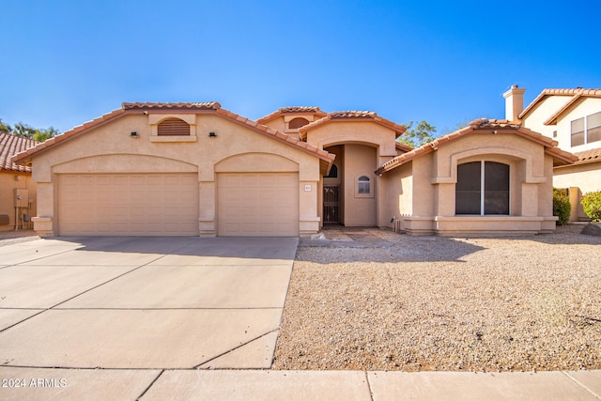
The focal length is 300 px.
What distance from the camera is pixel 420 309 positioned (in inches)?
165

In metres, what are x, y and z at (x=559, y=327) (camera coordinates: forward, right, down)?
(3.63, 3.11, 1.53)

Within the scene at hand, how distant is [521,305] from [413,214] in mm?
7540

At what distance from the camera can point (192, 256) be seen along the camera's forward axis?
7.76m

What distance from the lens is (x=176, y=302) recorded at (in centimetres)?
459

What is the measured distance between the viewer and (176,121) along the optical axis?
36.6ft

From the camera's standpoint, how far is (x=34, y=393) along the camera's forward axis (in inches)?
101

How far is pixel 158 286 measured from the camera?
532cm

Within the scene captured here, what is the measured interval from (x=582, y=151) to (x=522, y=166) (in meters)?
8.74

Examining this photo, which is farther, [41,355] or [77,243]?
[77,243]

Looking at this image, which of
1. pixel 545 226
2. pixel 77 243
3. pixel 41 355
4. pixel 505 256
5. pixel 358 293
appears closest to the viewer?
pixel 41 355

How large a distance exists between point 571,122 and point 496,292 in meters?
18.6

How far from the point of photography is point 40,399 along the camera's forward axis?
2500mm

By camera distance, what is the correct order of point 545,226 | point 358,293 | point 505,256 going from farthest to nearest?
point 545,226
point 505,256
point 358,293

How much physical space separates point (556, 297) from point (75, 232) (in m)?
14.2

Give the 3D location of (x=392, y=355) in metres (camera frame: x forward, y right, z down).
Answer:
(3.07, 0.93, 1.58)

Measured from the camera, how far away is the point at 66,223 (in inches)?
450

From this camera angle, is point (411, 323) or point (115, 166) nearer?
point (411, 323)

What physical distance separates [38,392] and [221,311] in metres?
2.01

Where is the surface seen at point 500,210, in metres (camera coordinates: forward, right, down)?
(11.82, 7.82, 0.40)

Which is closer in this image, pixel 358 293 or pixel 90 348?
pixel 90 348

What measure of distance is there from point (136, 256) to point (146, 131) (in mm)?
5404

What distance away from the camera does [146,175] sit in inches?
446
